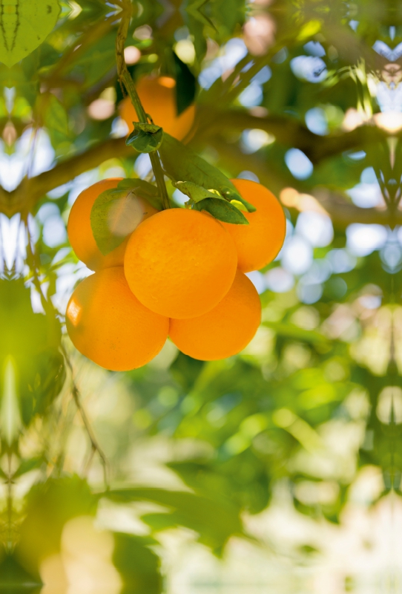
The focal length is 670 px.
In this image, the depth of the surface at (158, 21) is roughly 67.1cm.
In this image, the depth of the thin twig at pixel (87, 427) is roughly 50.9cm.
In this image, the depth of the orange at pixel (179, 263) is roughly 41.2cm.
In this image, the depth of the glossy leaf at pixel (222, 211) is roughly 40.8cm.
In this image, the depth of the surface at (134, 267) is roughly 41.6cm.
